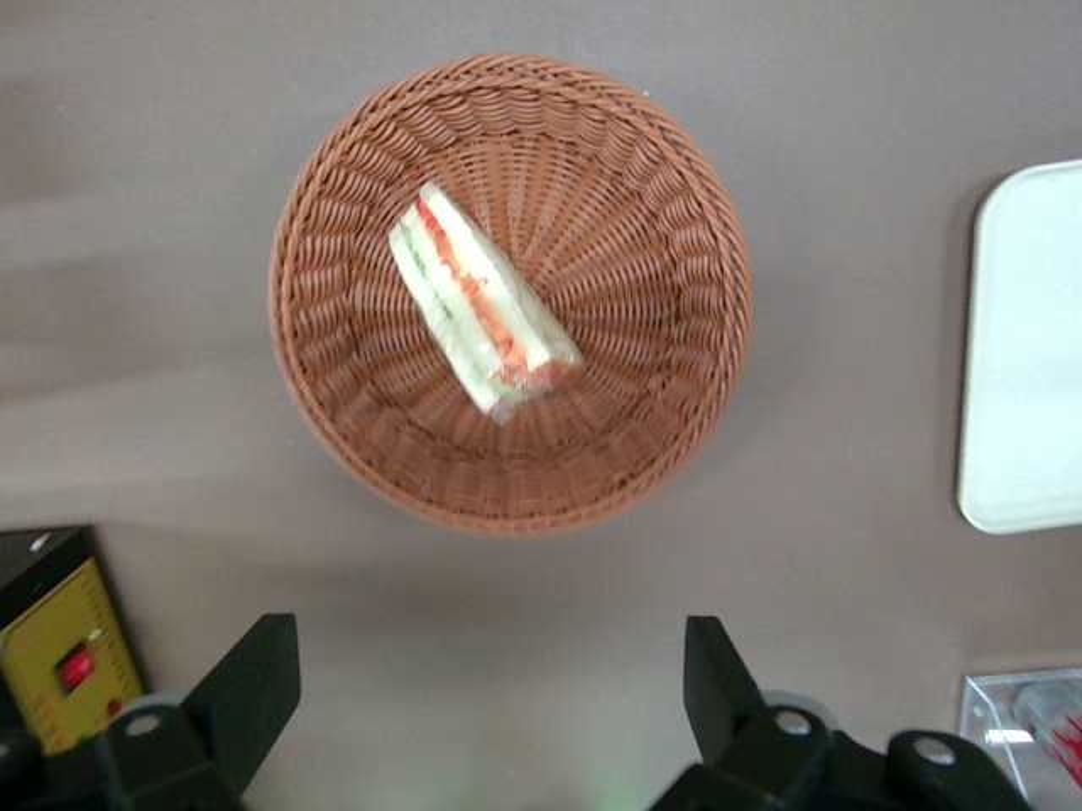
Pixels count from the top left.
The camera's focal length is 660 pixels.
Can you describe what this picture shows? A wrapped sandwich lies in a round woven basket on a grey surface, with black gripper fingers at the bottom and a white tray, a yellow and black box and a clear container partly in view at the sides.
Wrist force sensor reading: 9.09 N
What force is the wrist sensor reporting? 9.09 N
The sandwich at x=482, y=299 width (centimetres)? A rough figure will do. 6 centimetres
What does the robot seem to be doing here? Probably picking up or placing food
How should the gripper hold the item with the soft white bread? Grip it gently across its narrow sides so the bread and filling don't get squashed.
